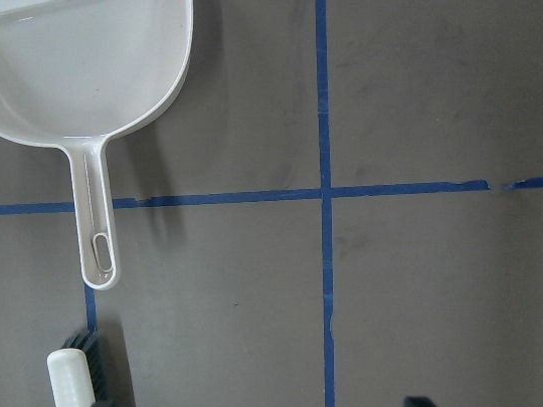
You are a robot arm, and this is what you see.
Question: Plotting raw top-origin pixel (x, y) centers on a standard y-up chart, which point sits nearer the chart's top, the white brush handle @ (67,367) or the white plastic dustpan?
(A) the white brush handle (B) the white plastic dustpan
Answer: (A)

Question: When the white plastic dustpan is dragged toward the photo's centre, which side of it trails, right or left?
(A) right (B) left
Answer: (B)

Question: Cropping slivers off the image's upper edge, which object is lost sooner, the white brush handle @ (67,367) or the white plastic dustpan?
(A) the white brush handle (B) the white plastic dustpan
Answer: (B)

